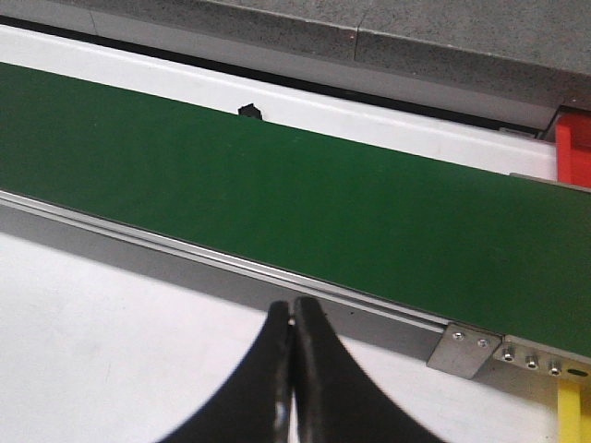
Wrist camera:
Query: How far back from the lens is the spot at pixel (469, 326) in cm? Tell me briefly.
Result: Estimated at 29.5 cm.
Query: Is the camera more than 70 cm away from the belt seen at (277, 184)? (Y/N)
Result: N
Query: Tell me the distance between the camera and the red tray seen at (574, 149). Measure in cm. Tell me briefly.
Result: Estimated at 50.0 cm.
